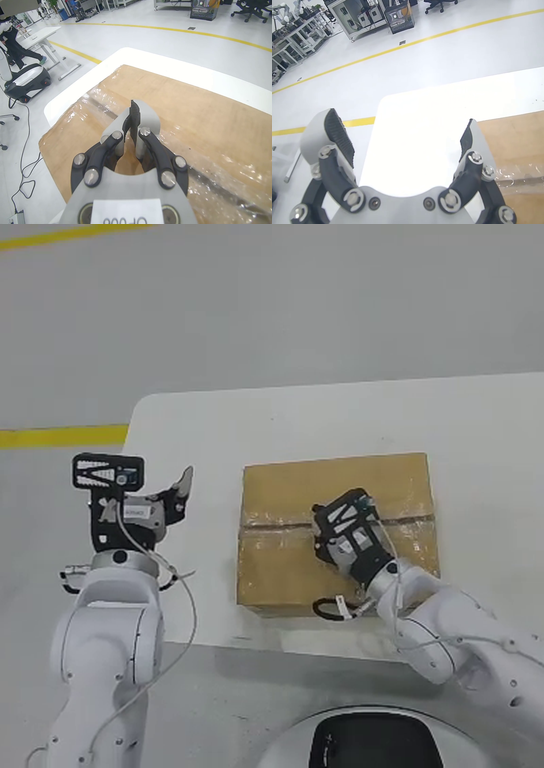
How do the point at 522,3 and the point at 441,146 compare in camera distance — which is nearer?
the point at 441,146

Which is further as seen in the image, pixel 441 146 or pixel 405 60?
pixel 405 60

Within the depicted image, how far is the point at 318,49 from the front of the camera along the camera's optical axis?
3.875m

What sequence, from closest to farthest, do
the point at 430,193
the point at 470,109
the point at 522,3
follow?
1. the point at 430,193
2. the point at 470,109
3. the point at 522,3

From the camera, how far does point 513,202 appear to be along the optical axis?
18.0cm

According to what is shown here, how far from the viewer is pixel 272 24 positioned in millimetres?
3533

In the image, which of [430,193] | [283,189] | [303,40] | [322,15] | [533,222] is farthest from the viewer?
[322,15]

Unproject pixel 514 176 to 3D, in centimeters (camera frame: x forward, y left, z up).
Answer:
(19.8, -17.0, -10.3)

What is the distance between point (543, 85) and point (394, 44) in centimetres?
231.4

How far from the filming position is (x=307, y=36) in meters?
3.705

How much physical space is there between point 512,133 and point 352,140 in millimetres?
1420

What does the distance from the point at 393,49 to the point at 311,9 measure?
13.778ft

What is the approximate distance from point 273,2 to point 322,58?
343.8 centimetres

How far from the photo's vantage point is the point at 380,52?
7.579ft

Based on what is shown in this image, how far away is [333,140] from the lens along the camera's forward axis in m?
0.085

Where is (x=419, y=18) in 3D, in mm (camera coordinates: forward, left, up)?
(2621, -240, 1945)

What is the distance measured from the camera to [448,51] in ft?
5.638

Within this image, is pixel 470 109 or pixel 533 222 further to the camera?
pixel 470 109

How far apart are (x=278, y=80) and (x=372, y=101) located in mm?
4131

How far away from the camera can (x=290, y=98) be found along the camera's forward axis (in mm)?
2532

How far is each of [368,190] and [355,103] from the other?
5.958 feet

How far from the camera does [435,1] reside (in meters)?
2.506

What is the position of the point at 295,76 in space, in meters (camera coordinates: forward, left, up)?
(3.198, 3.007, 0.940)
